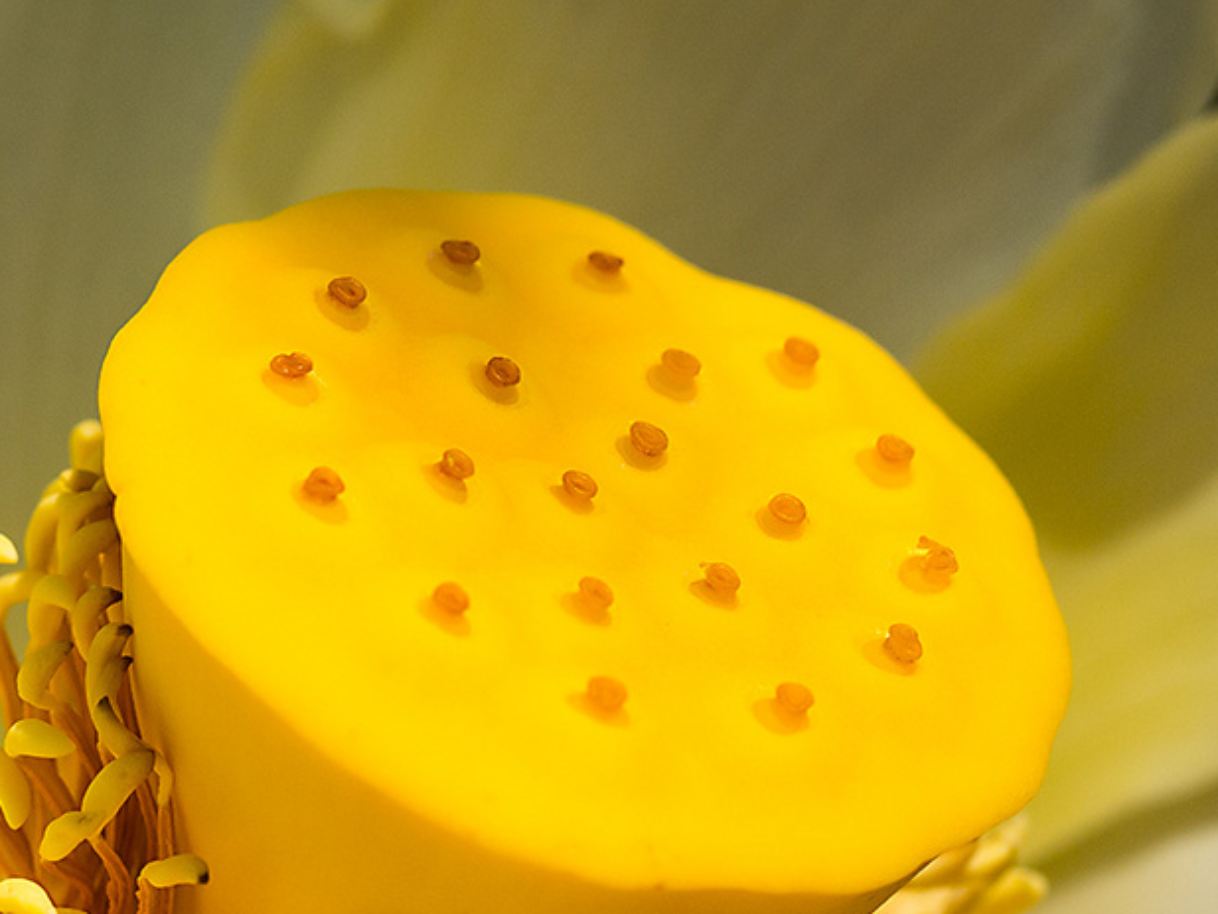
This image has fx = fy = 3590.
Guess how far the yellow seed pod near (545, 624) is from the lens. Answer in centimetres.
~14 cm.
